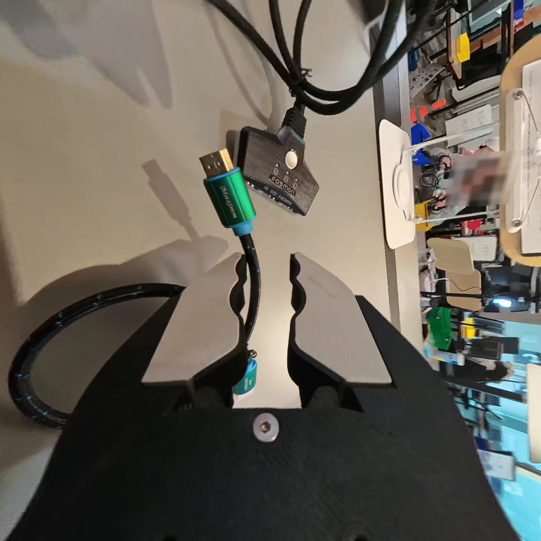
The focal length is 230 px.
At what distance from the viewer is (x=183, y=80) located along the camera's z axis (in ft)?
0.54

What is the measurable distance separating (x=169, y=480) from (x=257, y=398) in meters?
0.19

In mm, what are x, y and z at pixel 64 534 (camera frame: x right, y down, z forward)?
(-34, 43, 37)

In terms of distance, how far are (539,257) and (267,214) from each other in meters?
0.47

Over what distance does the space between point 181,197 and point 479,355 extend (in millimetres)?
4083

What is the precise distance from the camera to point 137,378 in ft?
0.21

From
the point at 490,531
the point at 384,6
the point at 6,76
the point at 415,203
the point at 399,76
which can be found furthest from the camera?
the point at 415,203

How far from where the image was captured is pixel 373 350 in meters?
0.07

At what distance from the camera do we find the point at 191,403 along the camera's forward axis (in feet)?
0.22

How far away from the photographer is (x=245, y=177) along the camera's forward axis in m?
0.18

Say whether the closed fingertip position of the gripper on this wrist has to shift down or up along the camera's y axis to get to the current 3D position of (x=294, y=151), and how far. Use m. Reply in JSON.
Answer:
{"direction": "up", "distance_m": 0.099}

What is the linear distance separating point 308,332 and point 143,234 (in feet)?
0.42

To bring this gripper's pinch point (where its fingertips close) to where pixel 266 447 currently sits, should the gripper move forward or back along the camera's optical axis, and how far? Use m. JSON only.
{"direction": "back", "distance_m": 0.098}

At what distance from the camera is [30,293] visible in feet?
0.37

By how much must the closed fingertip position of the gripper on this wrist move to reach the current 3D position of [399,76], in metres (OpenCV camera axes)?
(0.260, -0.380, 0.310)

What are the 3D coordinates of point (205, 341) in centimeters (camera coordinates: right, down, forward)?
(-2.1, 2.3, 7.4)

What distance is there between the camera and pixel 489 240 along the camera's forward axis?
210.1cm

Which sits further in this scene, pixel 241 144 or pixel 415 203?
pixel 415 203

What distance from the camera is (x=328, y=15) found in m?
0.28

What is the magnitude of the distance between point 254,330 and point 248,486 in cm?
17.0

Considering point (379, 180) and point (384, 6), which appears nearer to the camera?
point (384, 6)

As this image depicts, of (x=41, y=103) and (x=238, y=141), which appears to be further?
(x=238, y=141)

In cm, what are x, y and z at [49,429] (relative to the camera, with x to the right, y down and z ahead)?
(-11.5, 8.3, 11.9)

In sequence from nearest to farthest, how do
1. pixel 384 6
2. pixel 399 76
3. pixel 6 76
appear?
pixel 6 76 → pixel 384 6 → pixel 399 76

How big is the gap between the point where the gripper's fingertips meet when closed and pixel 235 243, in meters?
0.06

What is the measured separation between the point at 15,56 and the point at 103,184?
0.207 ft

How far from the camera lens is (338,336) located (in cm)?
7.6
